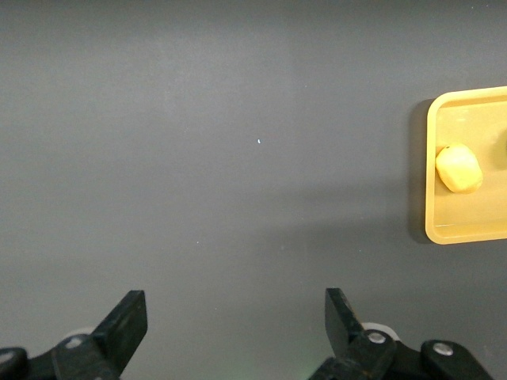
Measure longest side of the potato.
Answer:
86 millimeters
Depth reading at the potato?
Answer:
498 millimeters
In this picture, how far from the camera is the tray?
Answer:
542 millimeters
